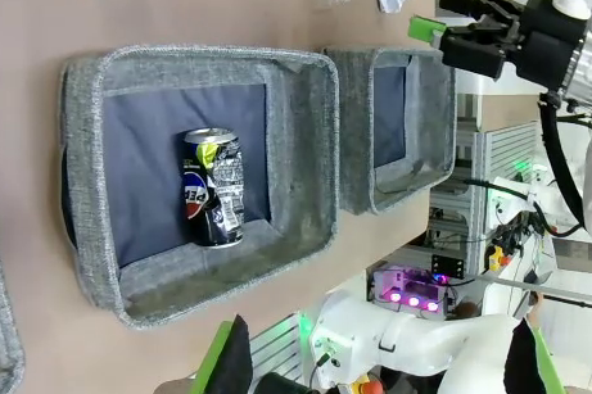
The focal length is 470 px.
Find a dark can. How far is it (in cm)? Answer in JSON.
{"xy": [213, 161], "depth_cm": 42.4}
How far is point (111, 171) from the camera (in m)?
0.37
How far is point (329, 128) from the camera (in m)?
0.52
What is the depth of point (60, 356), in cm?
35.1
